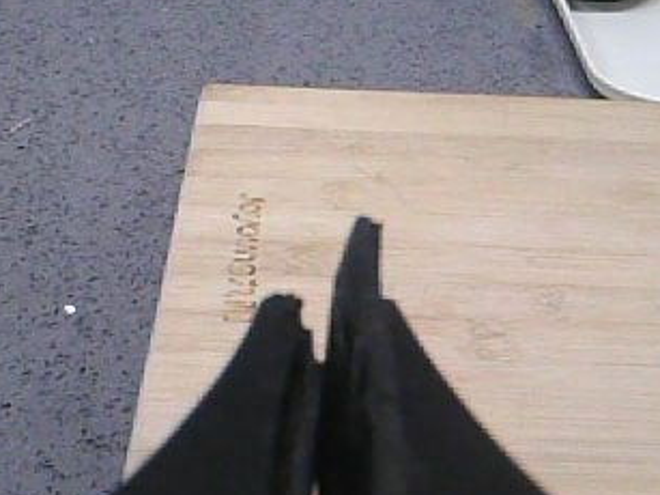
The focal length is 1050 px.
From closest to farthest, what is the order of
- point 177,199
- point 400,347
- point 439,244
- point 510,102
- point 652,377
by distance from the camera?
point 400,347
point 652,377
point 439,244
point 177,199
point 510,102

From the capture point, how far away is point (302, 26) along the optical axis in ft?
1.78

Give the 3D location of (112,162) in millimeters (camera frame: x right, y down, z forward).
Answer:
(-89, -35, 432)

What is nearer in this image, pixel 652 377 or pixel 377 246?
pixel 377 246

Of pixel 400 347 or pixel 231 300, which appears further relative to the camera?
pixel 231 300

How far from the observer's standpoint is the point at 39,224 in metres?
0.40

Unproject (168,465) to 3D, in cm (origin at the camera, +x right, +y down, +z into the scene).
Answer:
(-1.2, 1.7, 8.4)

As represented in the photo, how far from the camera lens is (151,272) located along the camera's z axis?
37.7 centimetres

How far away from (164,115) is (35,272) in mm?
116

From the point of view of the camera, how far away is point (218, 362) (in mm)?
320

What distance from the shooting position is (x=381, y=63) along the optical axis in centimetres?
51.4

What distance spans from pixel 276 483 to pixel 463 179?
1.075 ft

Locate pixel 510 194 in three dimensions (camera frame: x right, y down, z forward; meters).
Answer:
(0.068, -0.020, 0.398)

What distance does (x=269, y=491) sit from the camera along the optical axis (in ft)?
0.26

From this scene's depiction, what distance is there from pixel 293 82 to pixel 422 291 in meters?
0.18

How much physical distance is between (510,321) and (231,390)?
252mm

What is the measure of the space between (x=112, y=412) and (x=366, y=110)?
0.585 ft

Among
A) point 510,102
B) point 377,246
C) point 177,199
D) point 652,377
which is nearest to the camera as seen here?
point 377,246

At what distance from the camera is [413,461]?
0.09m

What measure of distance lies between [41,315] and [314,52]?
21.9 cm

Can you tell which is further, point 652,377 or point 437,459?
point 652,377

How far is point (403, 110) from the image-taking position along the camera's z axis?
0.45 meters

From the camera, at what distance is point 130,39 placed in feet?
1.71
